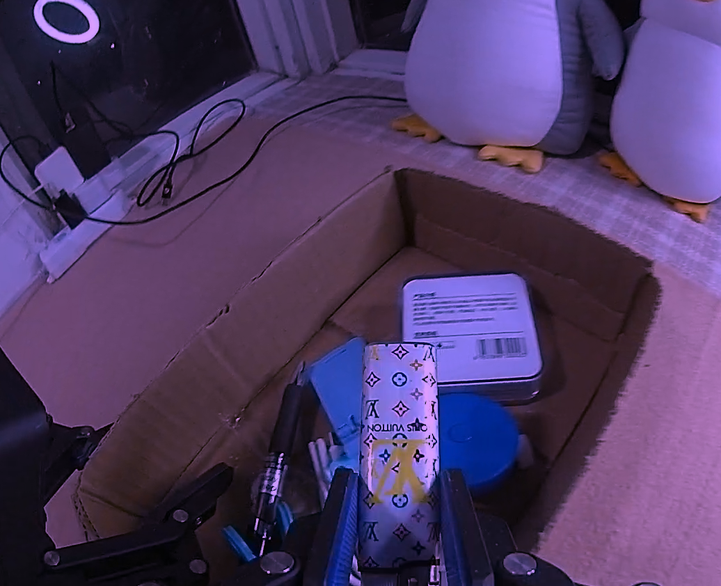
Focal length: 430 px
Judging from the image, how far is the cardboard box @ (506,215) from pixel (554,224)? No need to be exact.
My estimate is 3cm.
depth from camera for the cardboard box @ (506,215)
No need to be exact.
Close to 22cm.
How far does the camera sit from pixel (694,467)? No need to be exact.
The depth is 16cm.
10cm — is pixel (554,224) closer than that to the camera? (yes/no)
no
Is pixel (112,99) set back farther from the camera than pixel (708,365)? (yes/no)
yes
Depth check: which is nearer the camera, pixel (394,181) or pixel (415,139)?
Closer: pixel (394,181)
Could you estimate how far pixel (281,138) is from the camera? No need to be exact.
Roughly 46cm from the viewpoint.
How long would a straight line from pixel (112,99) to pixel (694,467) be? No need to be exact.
Somewhere around 68cm.
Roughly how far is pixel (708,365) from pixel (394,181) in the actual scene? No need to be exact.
Roughly 22cm in a straight line.
